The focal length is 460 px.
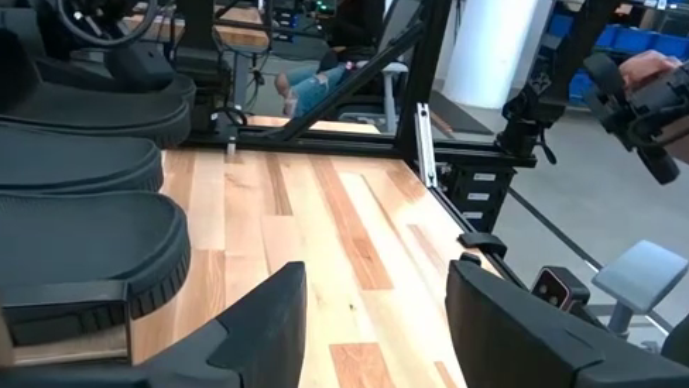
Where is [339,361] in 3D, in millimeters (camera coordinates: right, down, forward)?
(-4, 143, 387)

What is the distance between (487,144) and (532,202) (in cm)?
240.0

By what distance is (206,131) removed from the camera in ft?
2.453

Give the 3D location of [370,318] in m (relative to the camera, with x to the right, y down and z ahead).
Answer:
(0.025, 0.121, 0.444)

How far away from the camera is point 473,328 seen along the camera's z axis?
0.088 m

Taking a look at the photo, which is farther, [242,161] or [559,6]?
[559,6]

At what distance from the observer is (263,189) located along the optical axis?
0.652 m

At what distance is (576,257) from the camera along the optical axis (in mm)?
2579

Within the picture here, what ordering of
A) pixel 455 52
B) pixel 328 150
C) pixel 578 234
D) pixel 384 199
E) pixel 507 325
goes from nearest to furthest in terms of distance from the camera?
1. pixel 507 325
2. pixel 384 199
3. pixel 328 150
4. pixel 578 234
5. pixel 455 52

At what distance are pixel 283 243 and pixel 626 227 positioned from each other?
3.122 metres

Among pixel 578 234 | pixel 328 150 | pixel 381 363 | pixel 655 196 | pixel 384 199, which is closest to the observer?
pixel 381 363

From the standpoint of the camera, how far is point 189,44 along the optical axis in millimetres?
644

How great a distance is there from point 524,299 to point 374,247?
18.97 inches

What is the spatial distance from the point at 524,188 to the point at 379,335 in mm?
3175

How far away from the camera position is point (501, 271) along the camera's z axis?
1.830 ft

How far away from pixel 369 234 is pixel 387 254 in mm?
46

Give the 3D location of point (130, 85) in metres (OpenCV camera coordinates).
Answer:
(-0.187, -0.095, 0.397)

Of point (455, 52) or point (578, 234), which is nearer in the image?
point (578, 234)

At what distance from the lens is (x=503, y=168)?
2.982 ft

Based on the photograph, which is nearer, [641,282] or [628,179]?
[641,282]

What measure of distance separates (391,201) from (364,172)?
0.323 ft

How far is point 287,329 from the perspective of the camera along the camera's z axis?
3.13 inches

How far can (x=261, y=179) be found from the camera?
68.0 cm
